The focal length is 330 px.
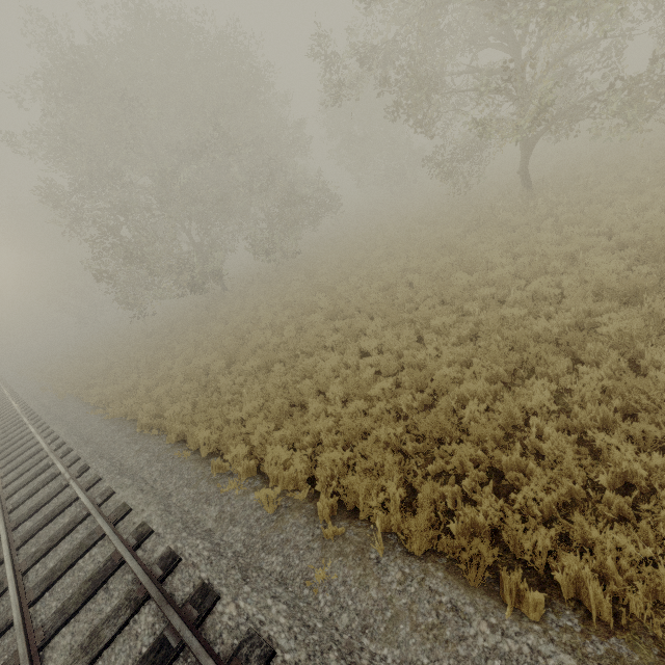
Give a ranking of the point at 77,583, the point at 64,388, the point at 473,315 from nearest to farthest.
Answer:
the point at 77,583
the point at 473,315
the point at 64,388

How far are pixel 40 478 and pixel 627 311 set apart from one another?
1617 cm

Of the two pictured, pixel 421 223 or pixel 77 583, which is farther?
pixel 421 223

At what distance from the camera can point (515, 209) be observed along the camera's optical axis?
14617mm

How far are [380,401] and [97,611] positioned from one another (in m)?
5.96

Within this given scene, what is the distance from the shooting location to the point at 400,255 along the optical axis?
15.7 meters

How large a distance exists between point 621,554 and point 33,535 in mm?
11144

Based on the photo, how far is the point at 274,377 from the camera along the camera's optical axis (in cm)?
991

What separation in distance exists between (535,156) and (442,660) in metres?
27.1

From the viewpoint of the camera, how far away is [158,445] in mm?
9383

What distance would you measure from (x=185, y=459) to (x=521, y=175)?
58.0 ft

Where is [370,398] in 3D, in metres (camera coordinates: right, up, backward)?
(0.88, -1.53, -7.71)

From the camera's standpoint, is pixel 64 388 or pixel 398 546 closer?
pixel 398 546

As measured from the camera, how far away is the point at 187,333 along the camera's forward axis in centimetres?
1991

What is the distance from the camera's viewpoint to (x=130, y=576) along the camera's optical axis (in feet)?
18.1

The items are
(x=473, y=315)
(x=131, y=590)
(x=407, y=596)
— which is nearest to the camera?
(x=407, y=596)

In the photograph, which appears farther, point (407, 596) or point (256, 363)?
point (256, 363)

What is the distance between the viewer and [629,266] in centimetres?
802

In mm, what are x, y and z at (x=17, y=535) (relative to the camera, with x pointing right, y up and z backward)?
(-7632, -4916, -8047)

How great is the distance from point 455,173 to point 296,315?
11.9 meters

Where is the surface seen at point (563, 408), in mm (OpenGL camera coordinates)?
(3908, -1291, -5621)

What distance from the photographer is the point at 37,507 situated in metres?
8.68
